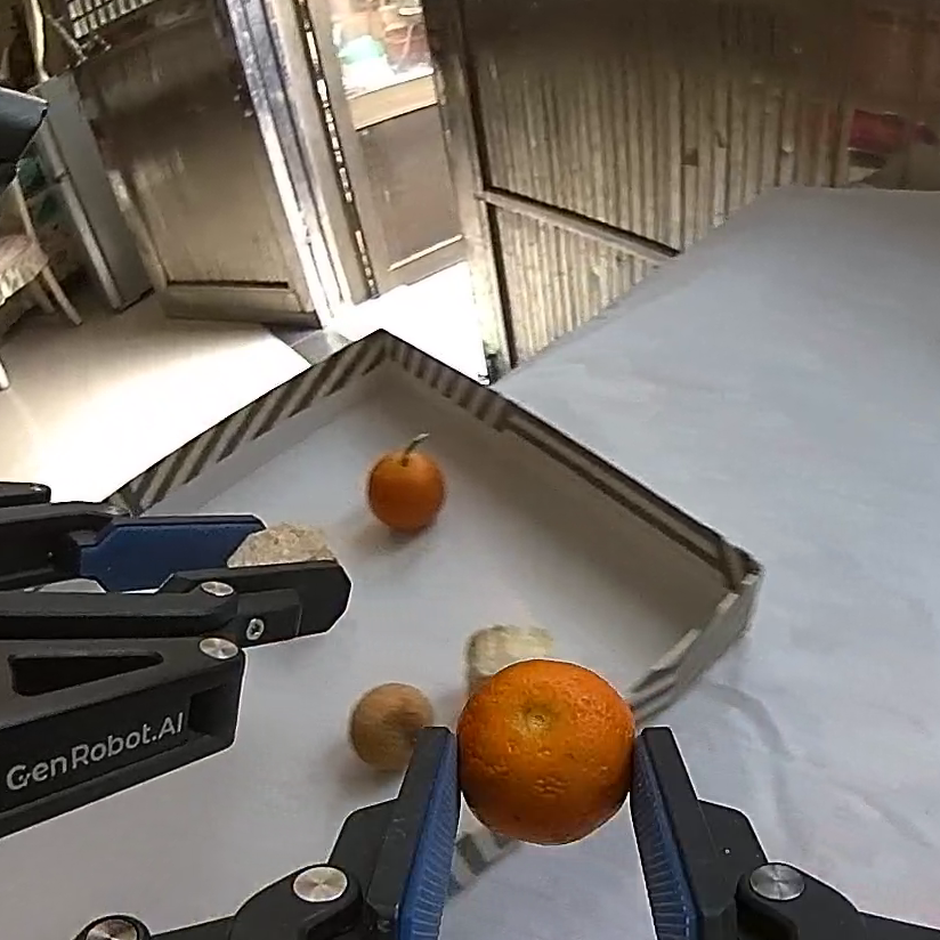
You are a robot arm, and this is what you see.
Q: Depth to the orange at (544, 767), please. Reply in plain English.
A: The range from the camera to the orange at (544, 767) is 110mm.
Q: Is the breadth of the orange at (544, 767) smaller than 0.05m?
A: yes
